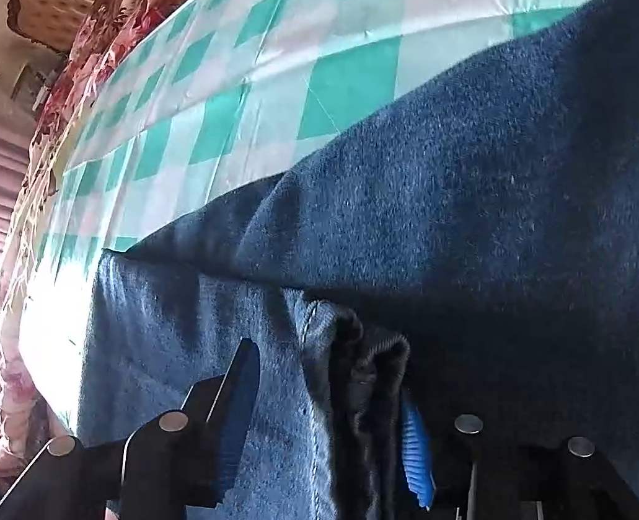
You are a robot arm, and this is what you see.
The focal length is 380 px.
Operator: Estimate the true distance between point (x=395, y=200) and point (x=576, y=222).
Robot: It comes to 5.8 centimeters.
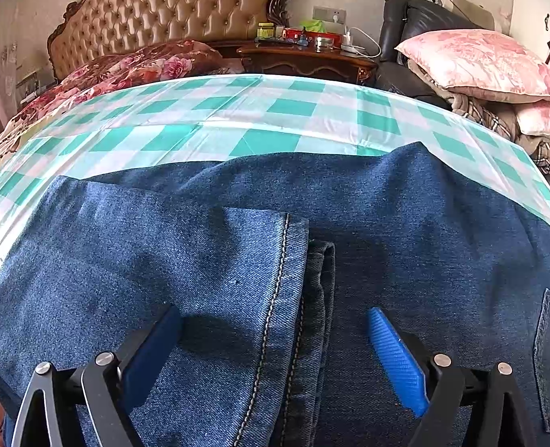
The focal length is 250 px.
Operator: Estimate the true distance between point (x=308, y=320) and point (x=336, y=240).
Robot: It comes to 4.9 centimeters.
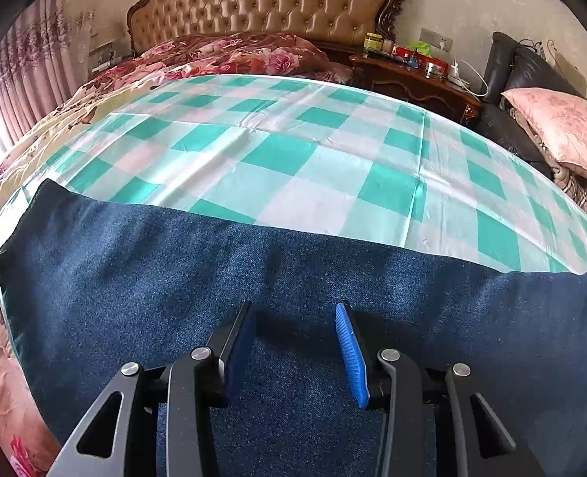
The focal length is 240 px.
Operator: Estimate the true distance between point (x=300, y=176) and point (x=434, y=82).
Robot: It comes to 92.6 centimeters.
